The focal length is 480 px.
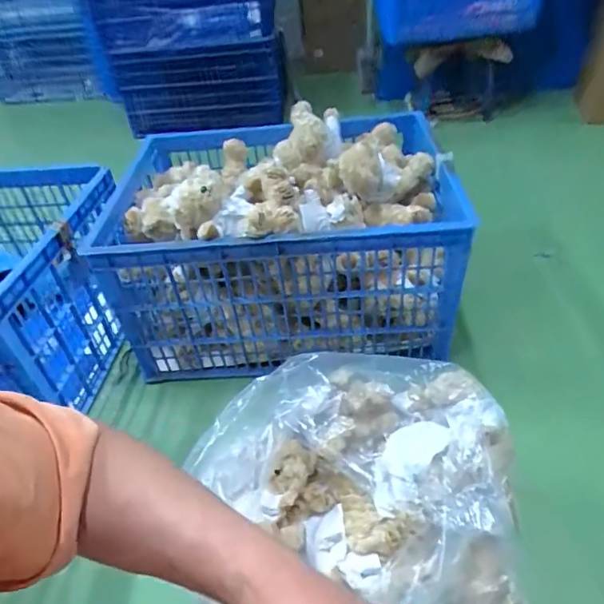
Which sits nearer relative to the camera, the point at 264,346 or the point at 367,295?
the point at 367,295

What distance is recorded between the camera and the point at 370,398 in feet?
2.711

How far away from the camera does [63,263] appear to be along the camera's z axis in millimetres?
1118

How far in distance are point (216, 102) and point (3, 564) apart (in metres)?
2.589

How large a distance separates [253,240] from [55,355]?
21.84 inches

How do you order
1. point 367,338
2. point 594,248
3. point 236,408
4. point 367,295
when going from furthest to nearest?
point 594,248 → point 367,338 → point 367,295 → point 236,408

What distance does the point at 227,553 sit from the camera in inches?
11.36

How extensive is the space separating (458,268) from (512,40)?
187.1 cm

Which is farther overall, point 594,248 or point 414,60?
point 414,60

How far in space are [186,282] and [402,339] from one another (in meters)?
0.546

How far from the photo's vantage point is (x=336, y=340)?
1213 millimetres

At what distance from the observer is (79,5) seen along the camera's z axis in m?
1.733

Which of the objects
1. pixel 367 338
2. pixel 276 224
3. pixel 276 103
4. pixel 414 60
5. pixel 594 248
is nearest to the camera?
pixel 276 224

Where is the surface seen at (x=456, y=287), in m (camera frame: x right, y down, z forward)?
(0.352, -0.034, 1.093)

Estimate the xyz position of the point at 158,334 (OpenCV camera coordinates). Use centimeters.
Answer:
(-37.1, 8.4, 123.8)

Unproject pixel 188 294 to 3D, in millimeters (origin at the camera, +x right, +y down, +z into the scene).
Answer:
(-265, -18, 1125)

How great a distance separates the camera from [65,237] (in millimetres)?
1118

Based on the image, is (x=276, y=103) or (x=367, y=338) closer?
(x=367, y=338)

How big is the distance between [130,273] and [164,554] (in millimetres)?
849

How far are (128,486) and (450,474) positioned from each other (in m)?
0.487

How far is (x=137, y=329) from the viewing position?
121.3cm

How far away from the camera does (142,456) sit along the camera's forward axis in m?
0.359

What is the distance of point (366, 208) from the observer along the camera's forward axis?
48.56 inches
